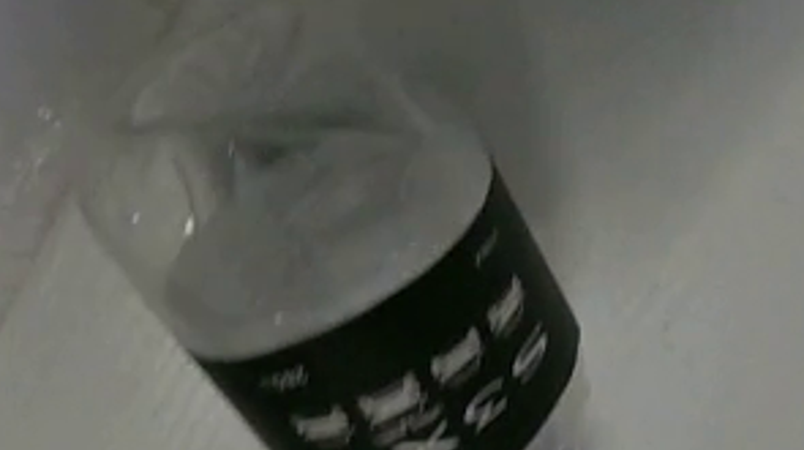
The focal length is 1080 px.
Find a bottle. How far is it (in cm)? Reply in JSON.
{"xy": [328, 238], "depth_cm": 15.4}
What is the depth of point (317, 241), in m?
0.154
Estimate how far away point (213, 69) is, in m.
0.179
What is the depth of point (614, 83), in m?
0.206
